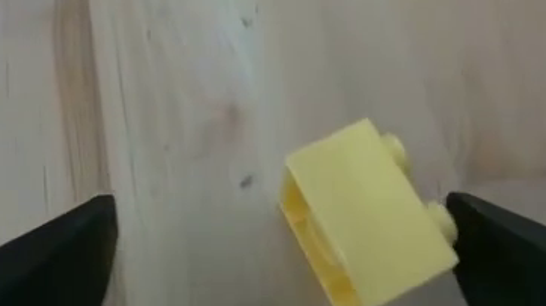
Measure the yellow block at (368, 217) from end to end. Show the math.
Actual span ≈ 3.1 cm
Edge pixels: (326, 139), (406, 289)
Span in pixels = √((406 - 326)² + (289 - 139)²) = 170 px
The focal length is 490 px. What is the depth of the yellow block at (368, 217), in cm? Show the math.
Depth = focal length · actual span / span in pixels = 490 · 3.1 / 170 = 8.9 cm
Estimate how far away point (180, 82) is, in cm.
13.6
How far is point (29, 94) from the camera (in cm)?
13.6
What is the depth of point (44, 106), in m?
0.134
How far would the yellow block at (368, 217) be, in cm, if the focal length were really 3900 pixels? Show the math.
Depth = focal length · actual span / span in pixels = 3900 · 3.1 / 170 = 71.1 cm
